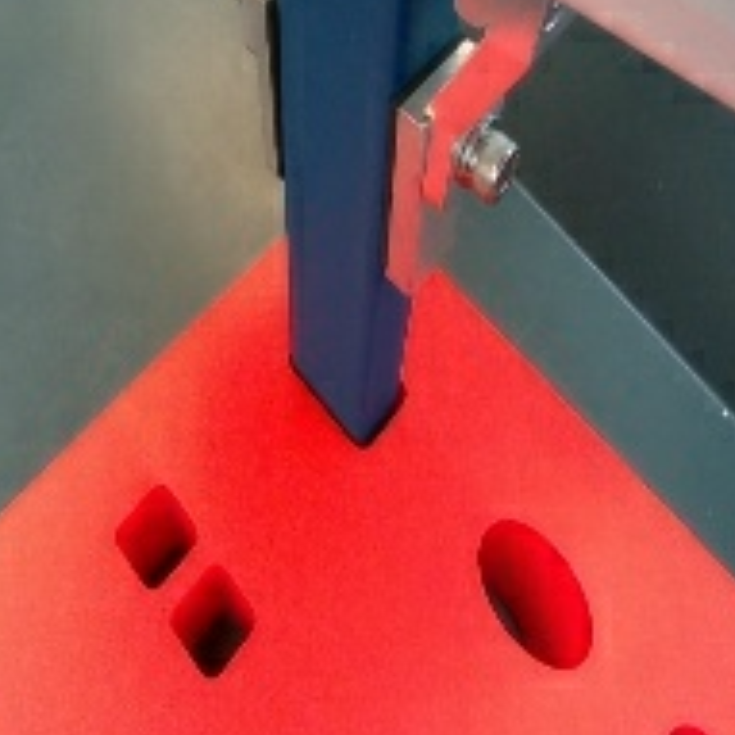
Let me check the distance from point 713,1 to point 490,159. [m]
0.050
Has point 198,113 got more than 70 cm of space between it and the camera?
nope
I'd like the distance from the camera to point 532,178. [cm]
30.7
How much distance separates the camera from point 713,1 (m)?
0.063
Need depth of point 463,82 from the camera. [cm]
10.7
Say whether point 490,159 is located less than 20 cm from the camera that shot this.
yep
